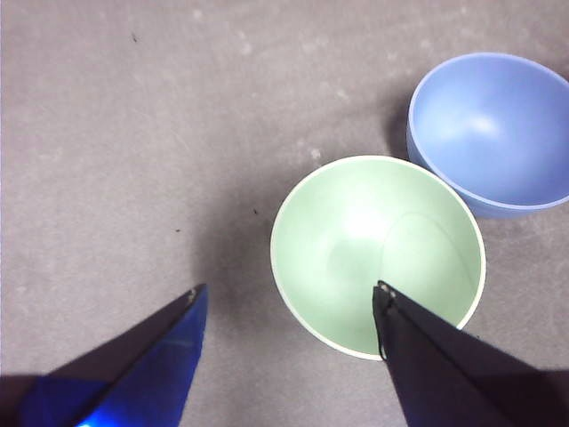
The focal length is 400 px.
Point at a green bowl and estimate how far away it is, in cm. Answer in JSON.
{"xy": [378, 253], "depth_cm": 35.7}
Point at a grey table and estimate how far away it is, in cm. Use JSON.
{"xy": [134, 134], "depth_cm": 42.2}
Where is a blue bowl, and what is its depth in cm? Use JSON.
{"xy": [493, 134], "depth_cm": 39.2}
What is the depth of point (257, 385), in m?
0.325
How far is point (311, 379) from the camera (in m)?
0.326
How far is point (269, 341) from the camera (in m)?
0.339
